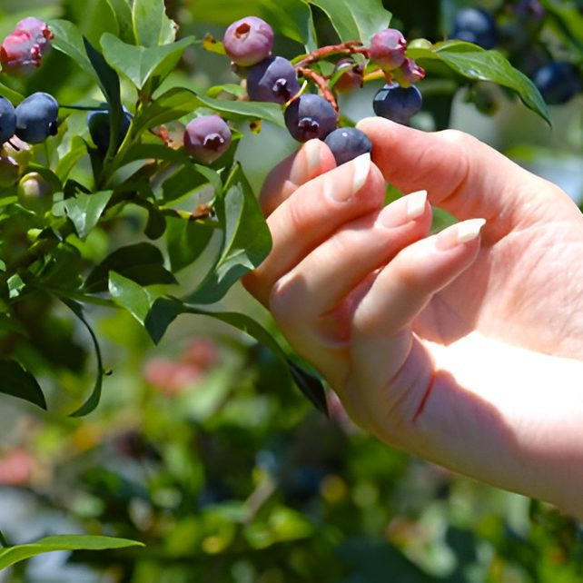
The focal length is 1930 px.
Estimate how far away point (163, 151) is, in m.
0.528
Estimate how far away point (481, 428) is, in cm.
60.1
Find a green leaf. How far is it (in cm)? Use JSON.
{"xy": [247, 327], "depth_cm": 55.7}
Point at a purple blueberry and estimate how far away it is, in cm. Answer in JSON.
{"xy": [272, 81], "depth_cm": 52.4}
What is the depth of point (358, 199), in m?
0.527
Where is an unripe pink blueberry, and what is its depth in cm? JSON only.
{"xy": [248, 41], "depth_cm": 52.8}
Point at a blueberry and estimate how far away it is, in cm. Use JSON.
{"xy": [310, 117], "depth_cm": 52.5}
